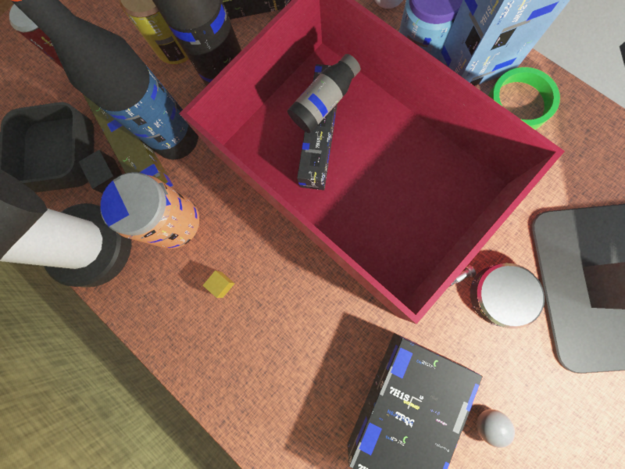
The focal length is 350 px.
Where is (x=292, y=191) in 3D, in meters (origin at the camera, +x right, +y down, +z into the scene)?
(-0.030, -0.066, 0.537)

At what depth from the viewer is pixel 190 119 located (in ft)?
1.444

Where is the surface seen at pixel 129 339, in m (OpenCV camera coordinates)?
(-0.270, 0.155, 0.518)

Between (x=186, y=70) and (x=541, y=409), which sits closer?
(x=541, y=409)

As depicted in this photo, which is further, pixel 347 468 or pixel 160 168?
pixel 160 168

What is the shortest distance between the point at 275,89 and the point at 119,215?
30.5 cm

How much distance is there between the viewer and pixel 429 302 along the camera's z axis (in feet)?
1.252

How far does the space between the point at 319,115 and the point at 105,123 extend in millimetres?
332

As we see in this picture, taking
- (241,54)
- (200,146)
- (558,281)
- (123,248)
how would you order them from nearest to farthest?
(241,54) < (558,281) < (123,248) < (200,146)

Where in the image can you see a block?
[100,170]

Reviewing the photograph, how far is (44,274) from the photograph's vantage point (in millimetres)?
680

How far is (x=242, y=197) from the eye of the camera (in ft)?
1.784

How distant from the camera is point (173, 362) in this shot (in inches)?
20.01

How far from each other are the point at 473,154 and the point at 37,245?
58.1cm

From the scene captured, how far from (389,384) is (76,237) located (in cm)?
44.0

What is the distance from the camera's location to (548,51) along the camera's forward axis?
1.218 m

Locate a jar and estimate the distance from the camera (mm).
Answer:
(148, 211), 425 mm

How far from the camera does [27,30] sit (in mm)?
468

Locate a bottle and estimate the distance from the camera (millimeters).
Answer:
(323,94), 464 millimeters

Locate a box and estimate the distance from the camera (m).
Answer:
(412, 410), 0.414 m

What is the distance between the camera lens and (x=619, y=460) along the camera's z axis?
44.7cm
